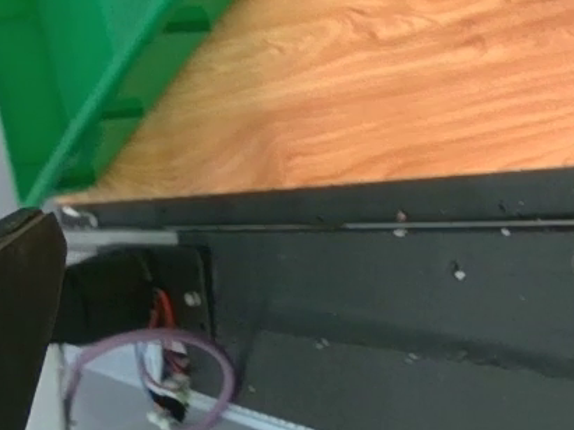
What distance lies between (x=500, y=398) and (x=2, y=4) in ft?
2.070

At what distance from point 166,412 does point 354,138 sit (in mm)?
333

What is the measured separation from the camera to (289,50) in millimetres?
514

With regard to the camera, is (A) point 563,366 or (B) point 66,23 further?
(B) point 66,23

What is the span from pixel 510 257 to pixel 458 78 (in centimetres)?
8.3

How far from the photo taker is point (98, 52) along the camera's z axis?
74.7 centimetres

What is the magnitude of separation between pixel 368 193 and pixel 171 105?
233mm

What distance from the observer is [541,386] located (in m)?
0.386

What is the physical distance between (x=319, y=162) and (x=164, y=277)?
8.20 inches

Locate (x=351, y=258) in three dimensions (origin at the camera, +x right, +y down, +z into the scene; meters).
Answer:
(0.035, 0.023, 0.490)

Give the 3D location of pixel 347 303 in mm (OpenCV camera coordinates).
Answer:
(33, 48, 499)

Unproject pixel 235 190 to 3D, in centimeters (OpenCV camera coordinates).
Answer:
(-3.3, -1.7, 59.2)

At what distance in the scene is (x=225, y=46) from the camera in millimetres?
576

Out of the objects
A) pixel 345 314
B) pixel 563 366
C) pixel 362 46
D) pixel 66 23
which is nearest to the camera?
pixel 563 366

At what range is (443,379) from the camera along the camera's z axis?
1.438 feet

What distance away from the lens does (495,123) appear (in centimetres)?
38.8

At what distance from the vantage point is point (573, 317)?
0.366m

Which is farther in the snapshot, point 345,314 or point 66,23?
point 66,23

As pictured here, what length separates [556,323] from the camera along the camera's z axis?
1.227 ft

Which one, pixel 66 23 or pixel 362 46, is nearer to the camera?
pixel 362 46

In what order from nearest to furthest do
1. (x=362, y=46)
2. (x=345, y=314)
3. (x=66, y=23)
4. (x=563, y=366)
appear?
(x=563, y=366), (x=362, y=46), (x=345, y=314), (x=66, y=23)

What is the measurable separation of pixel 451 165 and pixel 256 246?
0.190 meters

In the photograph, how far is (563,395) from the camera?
376 mm
